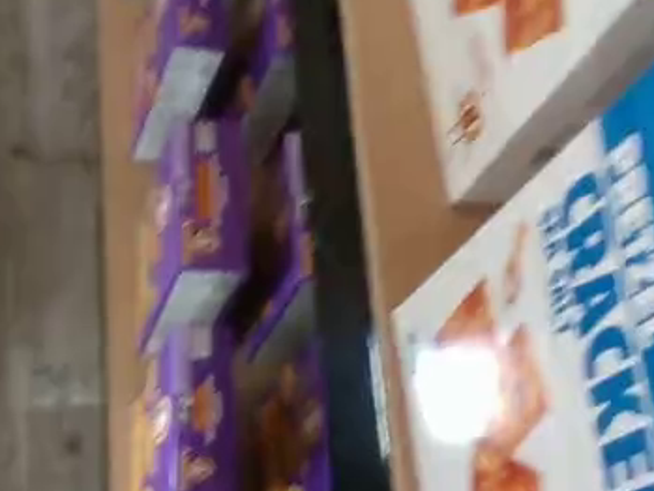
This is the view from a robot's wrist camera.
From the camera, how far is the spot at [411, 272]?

The spot at [411, 272] has a depth from the camera of 40.2 centimetres.

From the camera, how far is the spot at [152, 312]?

The spot at [152, 312] has a depth from the camera of 97.6 centimetres.

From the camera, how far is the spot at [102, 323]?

The spot at [102, 323] has a depth from the camera of 112.2 centimetres.

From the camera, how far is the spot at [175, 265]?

The spot at [175, 265] has a depth from the camera of 89.2 centimetres.

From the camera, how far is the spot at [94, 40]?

The spot at [94, 40] has a depth from the camera of 127.4 centimetres.

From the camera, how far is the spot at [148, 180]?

The spot at [148, 180] has a depth from the camera of 113.1 centimetres.

